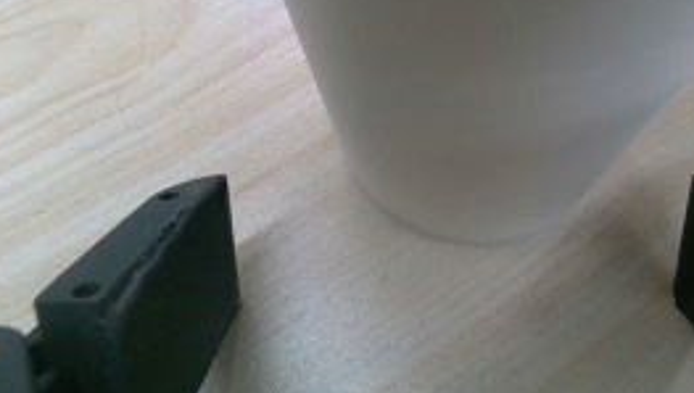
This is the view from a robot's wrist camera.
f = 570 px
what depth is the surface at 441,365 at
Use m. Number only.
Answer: 0.097
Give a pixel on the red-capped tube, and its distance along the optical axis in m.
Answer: Not visible.
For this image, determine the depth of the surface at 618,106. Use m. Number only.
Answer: 0.056
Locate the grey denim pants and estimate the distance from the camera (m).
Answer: No grey denim pants visible.
